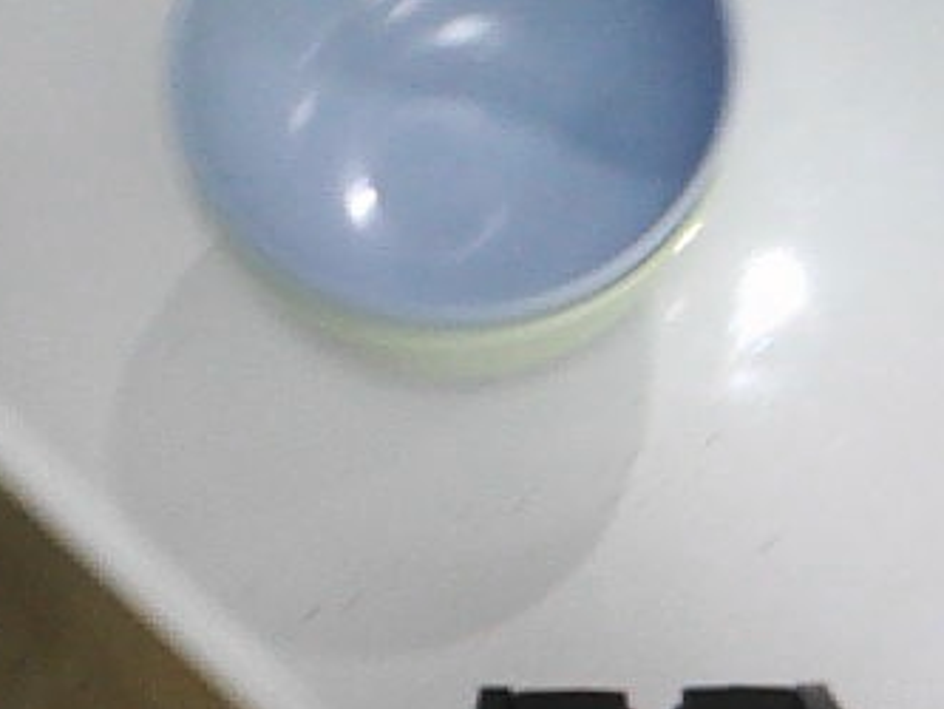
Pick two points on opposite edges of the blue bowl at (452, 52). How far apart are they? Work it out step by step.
Real span ≈ 13.4 cm
Edge pixels: (171, 70), (729, 70)
Span in pixels = 729 - 171 = 558 px
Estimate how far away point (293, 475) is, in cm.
36.6
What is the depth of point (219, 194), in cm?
32.6
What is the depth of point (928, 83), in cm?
44.1
